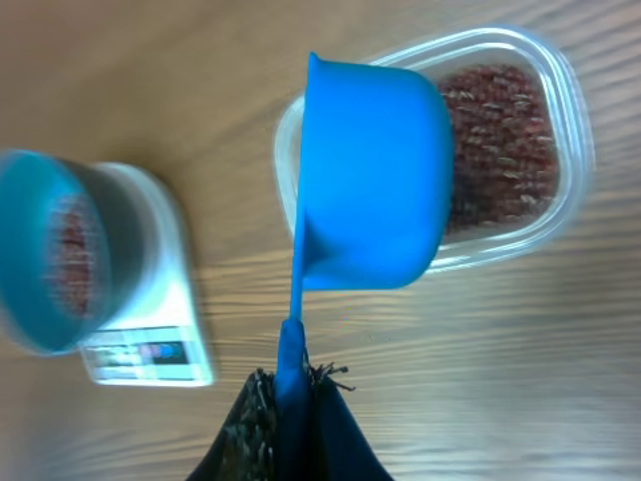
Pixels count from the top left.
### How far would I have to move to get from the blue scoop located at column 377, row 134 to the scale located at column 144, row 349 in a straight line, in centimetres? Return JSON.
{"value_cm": 36.5}

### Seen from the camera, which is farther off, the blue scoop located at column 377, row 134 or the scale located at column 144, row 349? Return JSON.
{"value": "scale"}

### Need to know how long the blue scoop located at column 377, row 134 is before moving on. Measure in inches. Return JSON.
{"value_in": 2.9}

